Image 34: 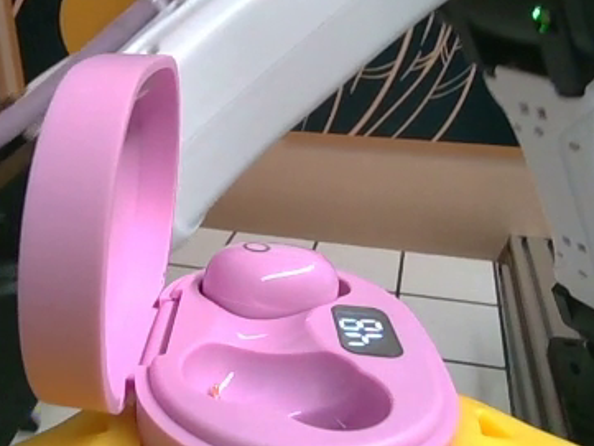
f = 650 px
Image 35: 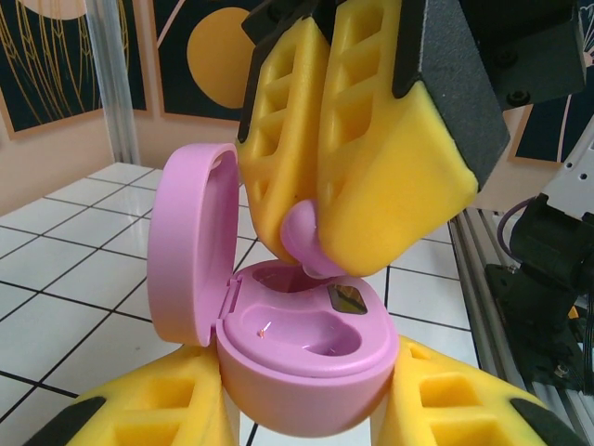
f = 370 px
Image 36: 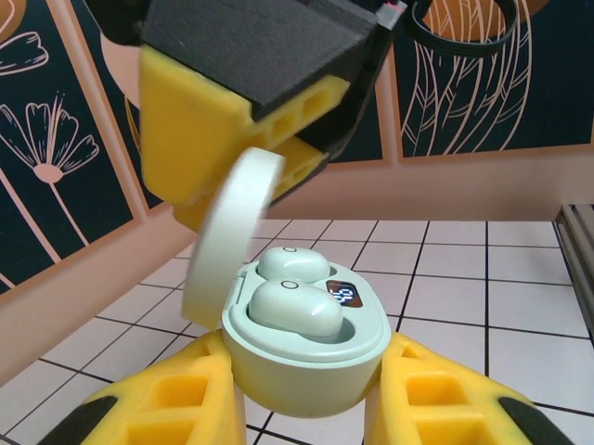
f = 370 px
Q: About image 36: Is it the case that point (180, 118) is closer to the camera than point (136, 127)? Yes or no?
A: yes
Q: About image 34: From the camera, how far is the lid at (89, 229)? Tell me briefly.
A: 0.059 metres.
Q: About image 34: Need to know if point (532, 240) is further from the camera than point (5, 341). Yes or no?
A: yes
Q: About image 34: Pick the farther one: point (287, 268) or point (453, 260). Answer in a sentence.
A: I think point (453, 260).
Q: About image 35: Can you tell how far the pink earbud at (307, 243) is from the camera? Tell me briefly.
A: 0.083 metres or so.
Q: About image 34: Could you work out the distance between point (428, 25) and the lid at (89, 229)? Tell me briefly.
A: Best guess: 0.700 metres.
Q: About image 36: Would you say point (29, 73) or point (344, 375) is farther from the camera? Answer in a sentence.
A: Point (29, 73) is the farther one.
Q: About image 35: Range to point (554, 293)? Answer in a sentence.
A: I'd estimate 0.396 metres.
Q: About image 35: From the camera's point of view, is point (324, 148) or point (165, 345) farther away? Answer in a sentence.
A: It's point (165, 345).
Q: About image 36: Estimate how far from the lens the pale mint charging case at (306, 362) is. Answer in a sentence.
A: Its depth is about 0.069 metres.
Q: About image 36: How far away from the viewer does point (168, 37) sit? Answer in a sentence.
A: It's about 0.091 metres away.
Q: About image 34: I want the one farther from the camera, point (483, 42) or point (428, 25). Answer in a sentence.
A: I think point (428, 25).
